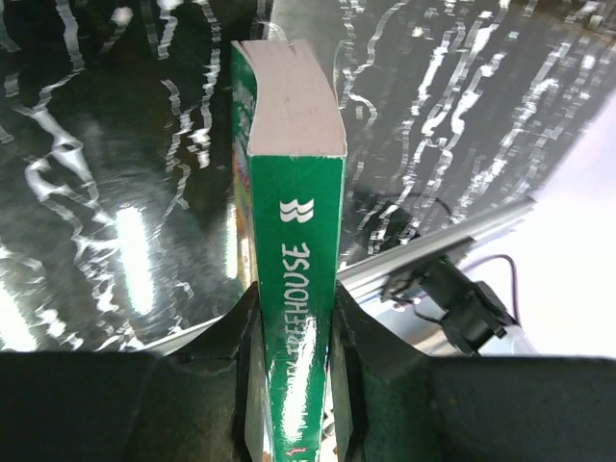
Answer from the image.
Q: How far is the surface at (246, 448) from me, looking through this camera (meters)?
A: It's 0.070 m away.
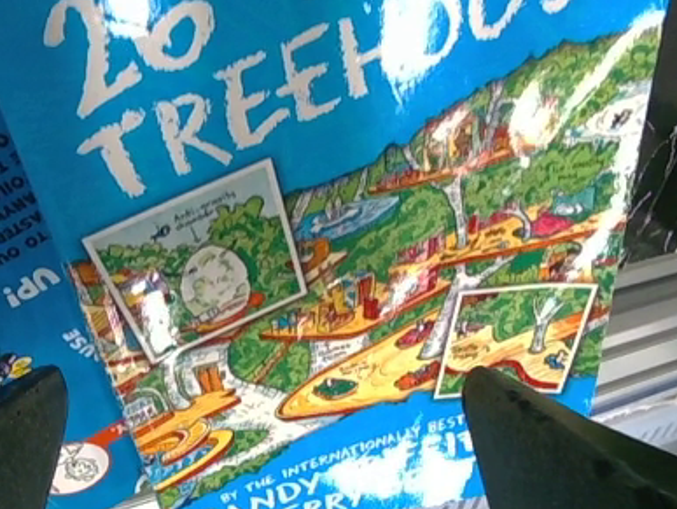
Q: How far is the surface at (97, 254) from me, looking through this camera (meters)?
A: It's 0.123 m away.
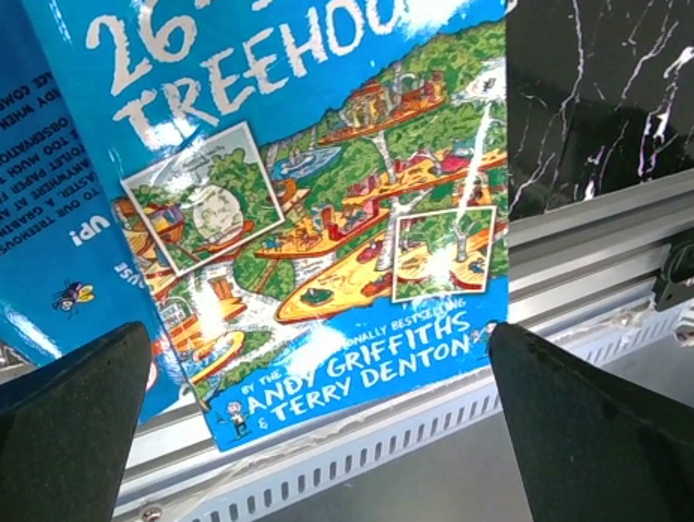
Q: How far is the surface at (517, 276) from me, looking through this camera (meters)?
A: It's 0.352 m away.
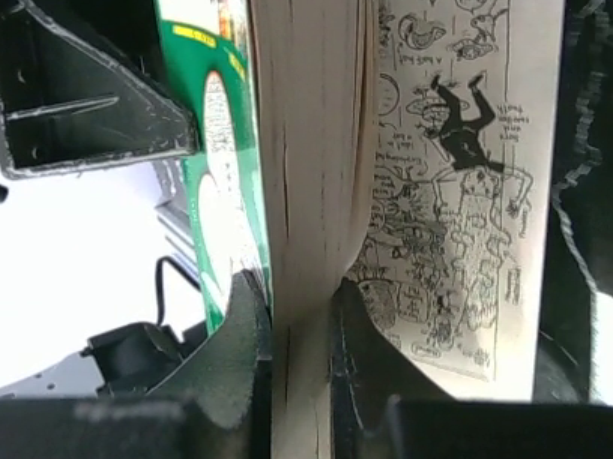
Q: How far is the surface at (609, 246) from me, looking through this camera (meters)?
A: It's 0.170 m away.
